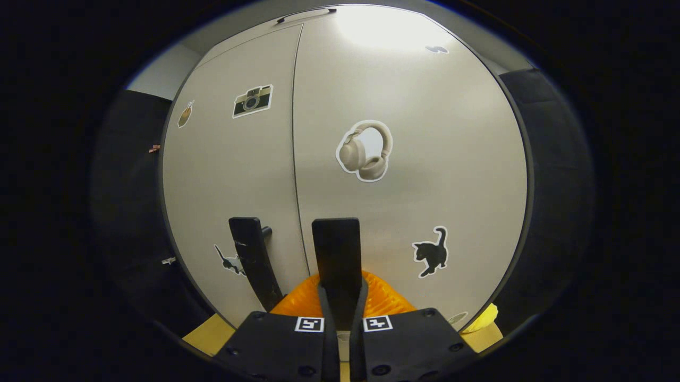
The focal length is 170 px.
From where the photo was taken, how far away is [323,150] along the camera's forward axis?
0.407 ft

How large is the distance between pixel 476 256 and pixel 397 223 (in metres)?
0.10

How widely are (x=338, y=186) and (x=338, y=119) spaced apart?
2.36 inches

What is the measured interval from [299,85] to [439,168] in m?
0.14

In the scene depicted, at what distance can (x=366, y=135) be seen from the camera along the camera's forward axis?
0.393 ft

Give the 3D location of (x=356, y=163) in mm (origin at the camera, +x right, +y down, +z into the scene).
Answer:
(11, -27, 123)

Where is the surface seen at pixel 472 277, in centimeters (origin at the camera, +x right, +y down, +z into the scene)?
(14.1, 10.0, 12.1)

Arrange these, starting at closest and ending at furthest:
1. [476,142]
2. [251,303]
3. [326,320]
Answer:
[326,320]
[476,142]
[251,303]

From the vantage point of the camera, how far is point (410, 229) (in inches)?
4.93

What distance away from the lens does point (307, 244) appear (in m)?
0.14

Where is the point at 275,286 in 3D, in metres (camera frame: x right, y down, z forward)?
(-0.054, 0.085, 0.113)

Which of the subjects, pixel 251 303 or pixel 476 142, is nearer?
pixel 476 142

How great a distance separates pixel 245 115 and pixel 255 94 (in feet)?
0.09

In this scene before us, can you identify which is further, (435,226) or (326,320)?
(435,226)

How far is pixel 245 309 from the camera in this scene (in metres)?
0.17

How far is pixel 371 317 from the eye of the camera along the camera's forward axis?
0.06 meters

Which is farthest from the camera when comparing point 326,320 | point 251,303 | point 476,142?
point 251,303

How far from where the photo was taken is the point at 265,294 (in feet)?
0.38

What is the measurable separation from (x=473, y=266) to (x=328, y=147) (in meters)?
0.19

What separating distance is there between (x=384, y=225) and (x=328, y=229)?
0.05 m

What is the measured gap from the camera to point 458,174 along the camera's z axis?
116 millimetres

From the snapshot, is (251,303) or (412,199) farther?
(251,303)

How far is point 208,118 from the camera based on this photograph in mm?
133
